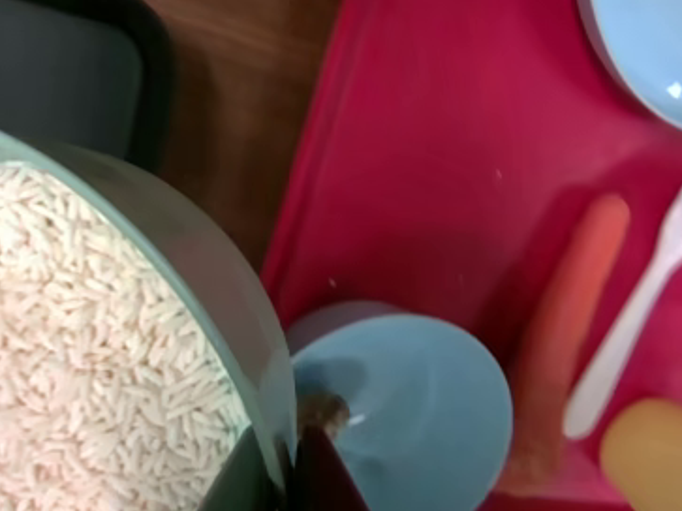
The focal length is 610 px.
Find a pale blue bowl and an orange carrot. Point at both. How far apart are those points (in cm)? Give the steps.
Pale blue bowl: at (412, 371), depth ≈ 28.7 cm
Orange carrot: at (545, 359), depth ≈ 29.6 cm
Gap in the image plane ≈ 6.7 cm
Depth gap = 29.6 − 28.7 = 0.9 cm
Distance = √(gap in the image plane² + depth gap²) = √(6.7² + 0.9²) = 6.8 cm
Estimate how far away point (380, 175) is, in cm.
26.4
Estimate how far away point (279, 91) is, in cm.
24.7
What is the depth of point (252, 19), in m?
0.237
